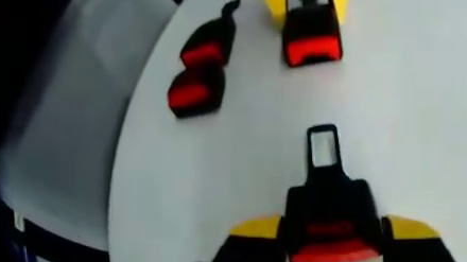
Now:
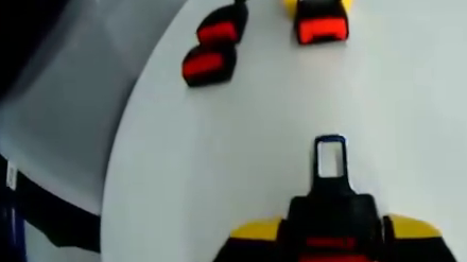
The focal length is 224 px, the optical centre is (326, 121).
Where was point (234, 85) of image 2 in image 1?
[223, 113]
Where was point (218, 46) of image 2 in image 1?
[204, 70]
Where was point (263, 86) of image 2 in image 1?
[254, 114]
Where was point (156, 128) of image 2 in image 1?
[150, 162]
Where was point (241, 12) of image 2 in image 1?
[228, 26]
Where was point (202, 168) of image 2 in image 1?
[198, 206]
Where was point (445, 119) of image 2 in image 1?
[451, 142]
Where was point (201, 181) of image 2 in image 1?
[199, 221]
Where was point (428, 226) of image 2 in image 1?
on the gripper
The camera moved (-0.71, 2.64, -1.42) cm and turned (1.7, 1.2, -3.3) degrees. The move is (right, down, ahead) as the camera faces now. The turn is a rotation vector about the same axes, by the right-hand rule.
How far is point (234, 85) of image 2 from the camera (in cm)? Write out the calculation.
Same point in image 1: (223, 113)
Lens distortion: too large to triangulate
Estimated depth ≈ 19.1 cm
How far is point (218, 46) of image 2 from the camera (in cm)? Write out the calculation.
Same point in image 1: (204, 70)
Lens distortion: too large to triangulate
Estimated depth ≈ 18.6 cm
